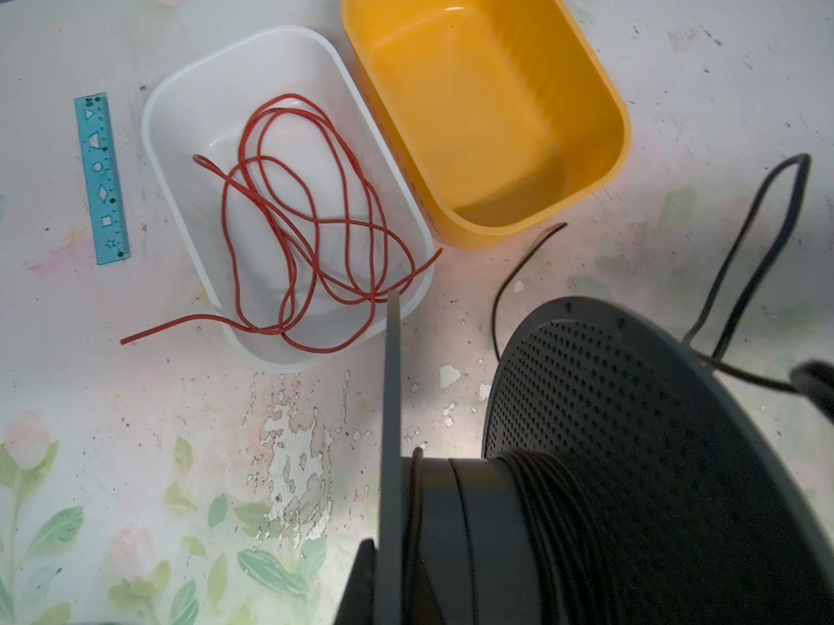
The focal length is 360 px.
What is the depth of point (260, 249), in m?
0.329
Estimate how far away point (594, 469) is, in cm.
10.6
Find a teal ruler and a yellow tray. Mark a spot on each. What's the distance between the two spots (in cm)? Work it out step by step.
Teal ruler: at (90, 106), depth ≈ 35.1 cm
Yellow tray: at (500, 110), depth ≈ 34.4 cm
Gap in the image plane ≈ 39.7 cm
Depth gap = 35.1 − 34.4 = 0.7 cm
Distance = √(gap in the image plane² + depth gap²) = √(39.7² + 0.7²) = 39.7 cm
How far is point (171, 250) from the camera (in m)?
0.334
